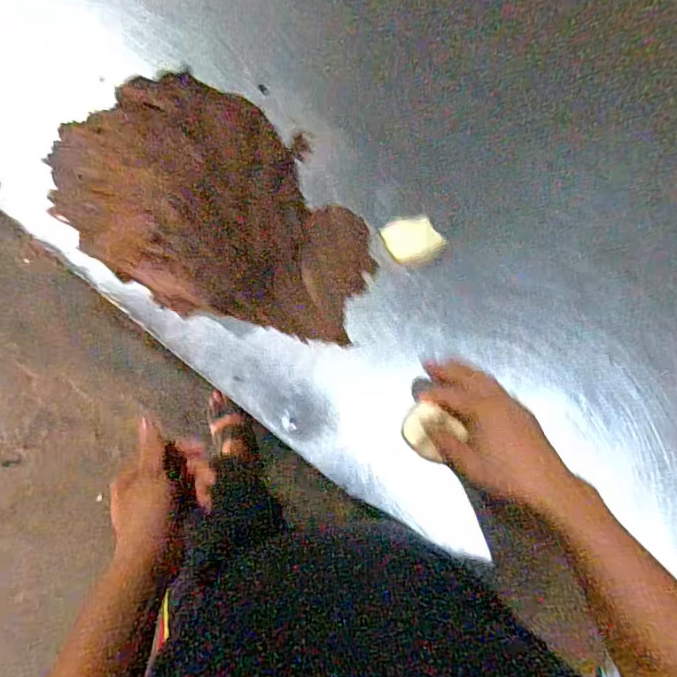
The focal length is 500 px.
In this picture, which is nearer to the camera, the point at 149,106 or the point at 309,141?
the point at 149,106

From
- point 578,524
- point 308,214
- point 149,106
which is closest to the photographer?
point 578,524

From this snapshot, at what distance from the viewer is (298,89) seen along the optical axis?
0.556m

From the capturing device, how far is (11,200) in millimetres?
525

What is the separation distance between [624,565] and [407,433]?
209mm

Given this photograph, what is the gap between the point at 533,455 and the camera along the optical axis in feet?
1.364

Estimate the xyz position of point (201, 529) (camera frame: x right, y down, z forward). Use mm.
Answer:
(-124, 173, 450)

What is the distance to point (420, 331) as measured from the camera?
1.761ft

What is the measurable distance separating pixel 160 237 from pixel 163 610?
1.052 feet

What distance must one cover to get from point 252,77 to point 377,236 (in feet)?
0.759

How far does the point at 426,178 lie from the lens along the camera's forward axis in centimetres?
53.4

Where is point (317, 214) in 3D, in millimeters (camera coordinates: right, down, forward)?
(-23, -136, 544)

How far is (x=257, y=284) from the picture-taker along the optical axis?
20.02 inches

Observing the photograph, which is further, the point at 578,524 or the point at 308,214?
the point at 308,214

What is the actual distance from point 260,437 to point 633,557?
1.117 ft

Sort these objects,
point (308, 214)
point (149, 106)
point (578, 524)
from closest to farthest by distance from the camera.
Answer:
point (578, 524)
point (149, 106)
point (308, 214)

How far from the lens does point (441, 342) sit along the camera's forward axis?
53.6cm

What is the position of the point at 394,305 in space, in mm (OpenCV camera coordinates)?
(61, -36, 538)

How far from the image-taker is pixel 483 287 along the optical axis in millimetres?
529

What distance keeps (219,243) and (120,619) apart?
0.331 m

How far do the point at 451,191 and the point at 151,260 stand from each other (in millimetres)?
313

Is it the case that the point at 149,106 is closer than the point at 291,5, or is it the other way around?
the point at 149,106

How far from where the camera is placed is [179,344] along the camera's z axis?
0.519 m
